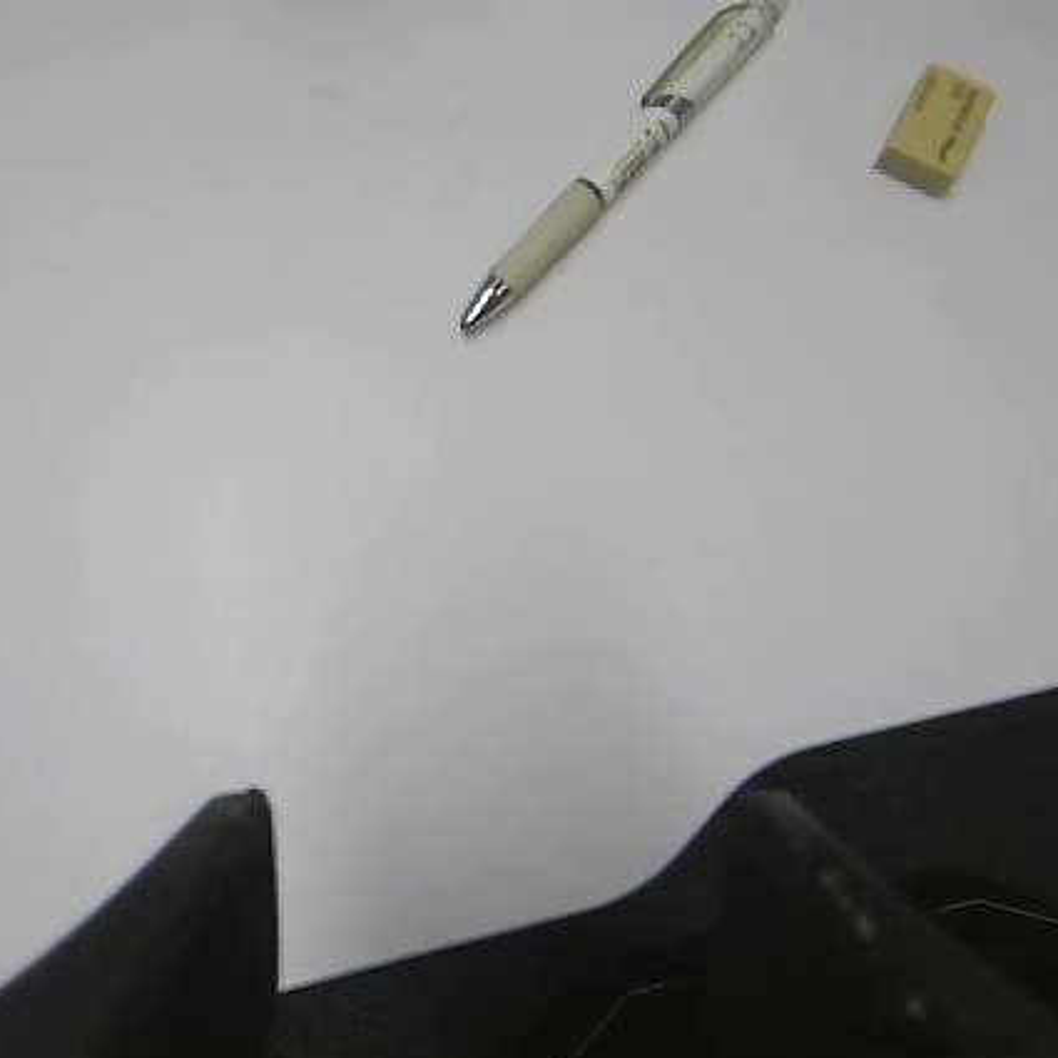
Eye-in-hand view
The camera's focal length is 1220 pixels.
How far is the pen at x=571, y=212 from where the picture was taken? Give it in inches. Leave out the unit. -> 13.2
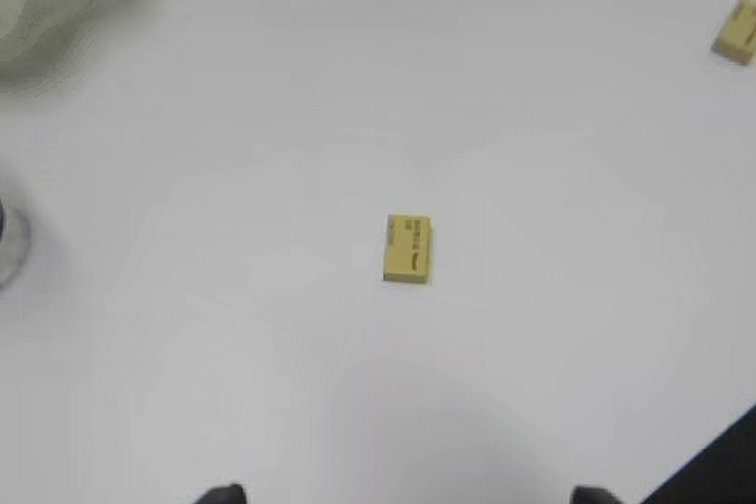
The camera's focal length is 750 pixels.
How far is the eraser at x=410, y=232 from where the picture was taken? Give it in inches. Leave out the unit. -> 14.3
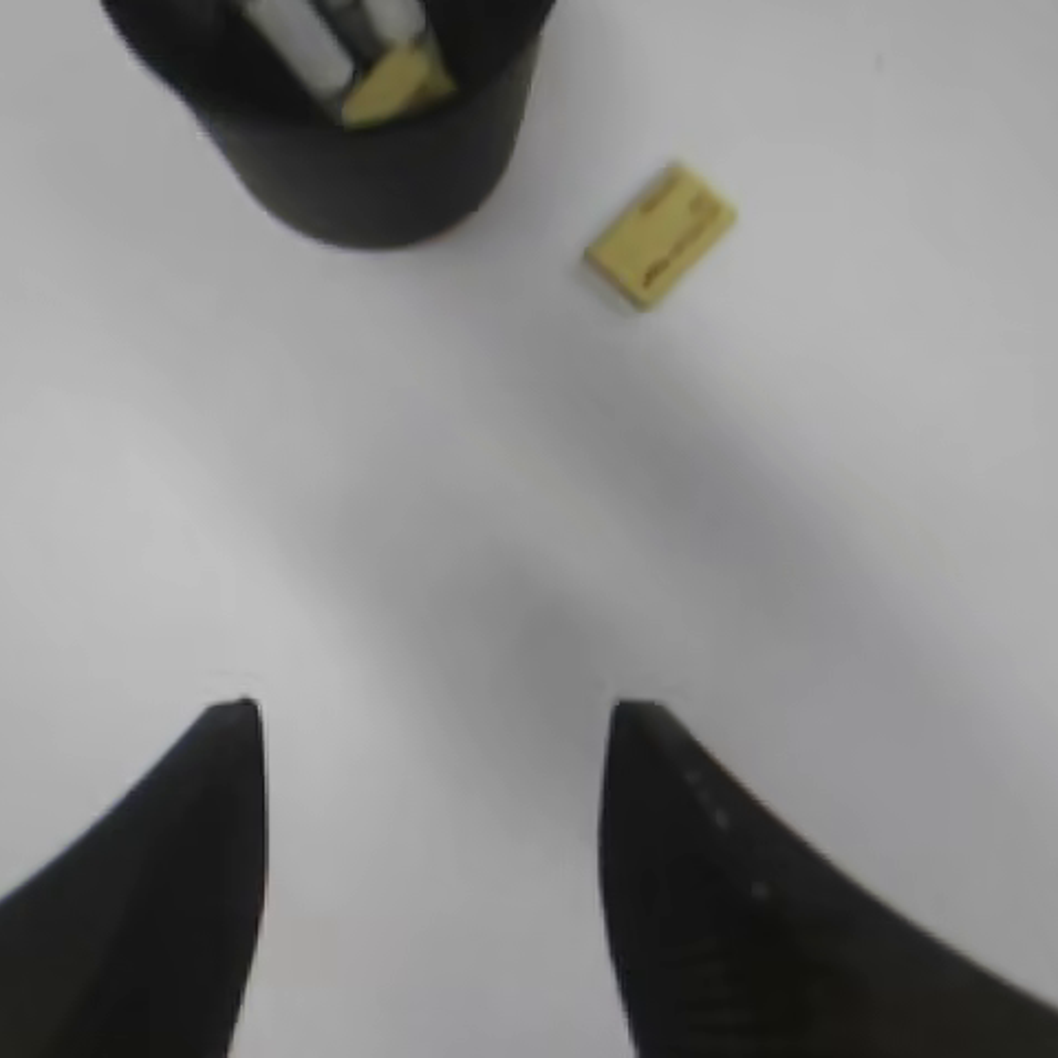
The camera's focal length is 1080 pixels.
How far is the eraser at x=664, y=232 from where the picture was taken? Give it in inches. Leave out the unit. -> 10.6
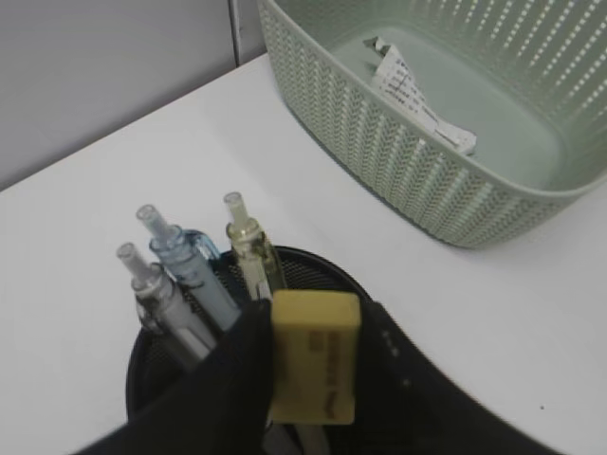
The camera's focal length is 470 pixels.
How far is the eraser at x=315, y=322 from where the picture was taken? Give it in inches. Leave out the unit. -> 4.1
